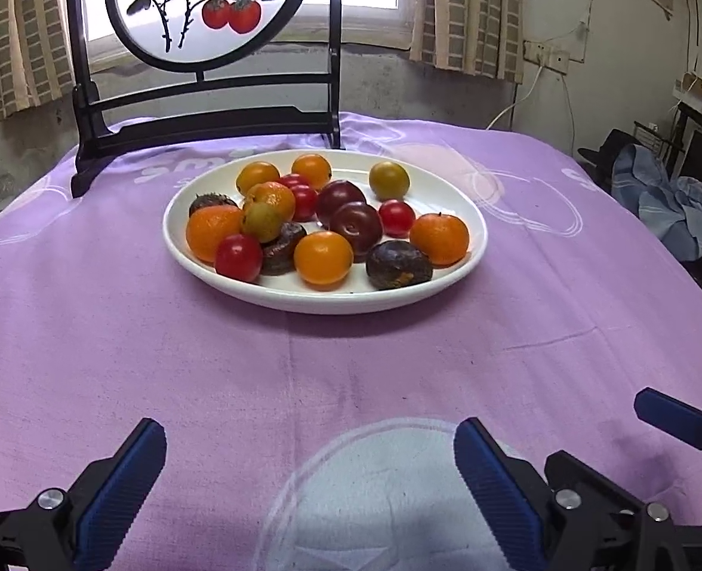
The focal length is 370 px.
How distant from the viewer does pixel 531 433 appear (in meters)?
0.175

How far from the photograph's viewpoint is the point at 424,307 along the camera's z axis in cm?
24.6

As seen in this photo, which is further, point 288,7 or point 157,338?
point 288,7

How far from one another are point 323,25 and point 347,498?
3.669 ft

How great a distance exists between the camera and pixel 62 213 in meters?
0.322

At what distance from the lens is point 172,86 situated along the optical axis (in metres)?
0.386

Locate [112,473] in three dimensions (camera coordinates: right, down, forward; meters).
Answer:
(-0.059, 0.046, 0.068)

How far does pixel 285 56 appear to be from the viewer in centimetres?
90.7

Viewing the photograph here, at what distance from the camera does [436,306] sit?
0.814 ft

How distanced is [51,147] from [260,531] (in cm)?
134.4

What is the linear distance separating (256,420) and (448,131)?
54.2 cm

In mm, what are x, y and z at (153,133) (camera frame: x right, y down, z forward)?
(-264, -219, 424)

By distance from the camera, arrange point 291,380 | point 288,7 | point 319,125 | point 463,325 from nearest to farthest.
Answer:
1. point 291,380
2. point 463,325
3. point 288,7
4. point 319,125

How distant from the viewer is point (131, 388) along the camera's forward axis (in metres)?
0.172

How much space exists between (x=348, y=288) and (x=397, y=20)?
3.337 ft

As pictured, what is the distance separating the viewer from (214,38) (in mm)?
355

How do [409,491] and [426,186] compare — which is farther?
[426,186]
